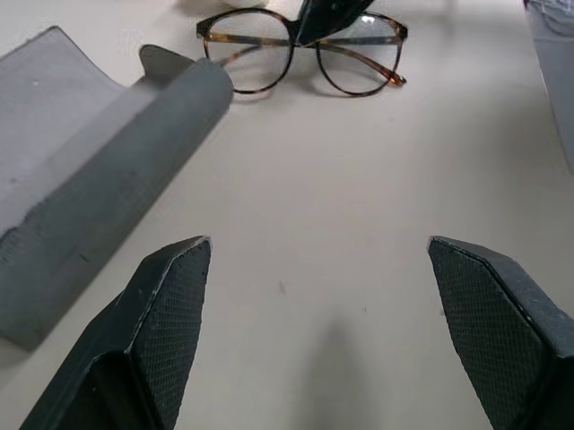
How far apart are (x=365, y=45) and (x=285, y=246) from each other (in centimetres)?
17.5

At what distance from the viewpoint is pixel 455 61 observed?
235 mm

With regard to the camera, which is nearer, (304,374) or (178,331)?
(178,331)

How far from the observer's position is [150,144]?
0.153 m

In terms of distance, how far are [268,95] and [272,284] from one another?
0.127 meters

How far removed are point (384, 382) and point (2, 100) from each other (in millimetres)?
249

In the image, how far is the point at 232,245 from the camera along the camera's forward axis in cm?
14.9

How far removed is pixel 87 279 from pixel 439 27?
28.4 cm

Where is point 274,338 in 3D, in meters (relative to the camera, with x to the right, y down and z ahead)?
(-0.004, 0.043, 0.125)

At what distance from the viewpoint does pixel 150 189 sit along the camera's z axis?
0.515ft

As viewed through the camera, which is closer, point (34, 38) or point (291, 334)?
point (291, 334)

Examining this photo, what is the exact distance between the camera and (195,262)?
0.294 ft

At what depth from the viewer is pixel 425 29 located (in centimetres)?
26.0

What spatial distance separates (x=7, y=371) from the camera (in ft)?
0.393

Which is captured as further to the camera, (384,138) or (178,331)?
(384,138)

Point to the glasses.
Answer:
[255, 62]

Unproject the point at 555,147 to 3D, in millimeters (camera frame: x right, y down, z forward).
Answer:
(141, -37, 183)

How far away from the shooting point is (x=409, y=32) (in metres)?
0.257
